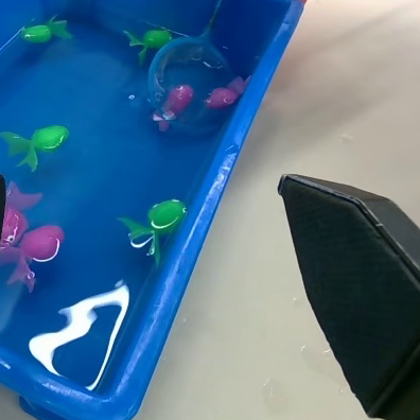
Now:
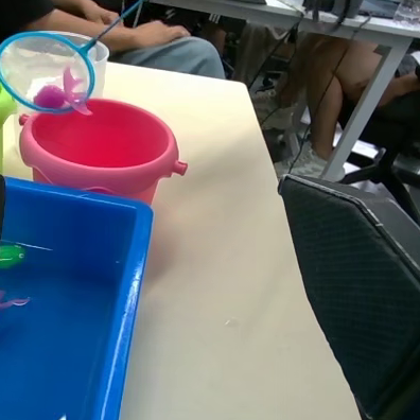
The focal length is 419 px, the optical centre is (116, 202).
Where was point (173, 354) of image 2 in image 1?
[290, 145]
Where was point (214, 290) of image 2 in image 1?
[341, 107]
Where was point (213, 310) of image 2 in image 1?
[336, 121]
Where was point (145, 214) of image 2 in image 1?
[296, 5]
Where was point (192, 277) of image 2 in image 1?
[321, 93]
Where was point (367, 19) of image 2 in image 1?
out of view
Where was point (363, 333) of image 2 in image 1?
on the gripper
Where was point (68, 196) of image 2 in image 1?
out of view
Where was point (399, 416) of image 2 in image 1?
on the gripper
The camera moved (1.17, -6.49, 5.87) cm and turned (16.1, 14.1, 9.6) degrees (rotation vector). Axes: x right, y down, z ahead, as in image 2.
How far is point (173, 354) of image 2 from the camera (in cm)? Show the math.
Match in image 1: (290, 145)
Lens distortion: small
Without the rotation = (290, 145) rotated by (-16.1, -14.1, -9.6) degrees = (176, 245)
Parallax in y = 245 − 354 = -109 px
Pixels from centre = 245 − 202 = 43 px
Depth = (focal length × move down − pixels from centre × move ahead) ÷ parallax = (419 × (-6.49) − 43 × 5.87) ÷ (-109) = (-2719.31 − 252.41) ÷ (-109) = -2971.72 ÷ (-109) = 27.3 cm
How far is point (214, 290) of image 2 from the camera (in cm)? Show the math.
Match in image 1: (341, 107)
Lens distortion: small
Without the rotation = (341, 107) rotated by (-16.1, -14.1, -9.6) degrees = (210, 206)
Parallax in y = 206 − 290 = -84 px
Pixels from centre = 206 − 202 = 4 px
Depth = (focal length × move down − pixels from centre × move ahead) ÷ parallax = (419 × (-6.49) − 4 × 5.87) ÷ (-84) = (-2719.31 − 23.48) ÷ (-84) = -2742.79 ÷ (-84) = 32.7 cm
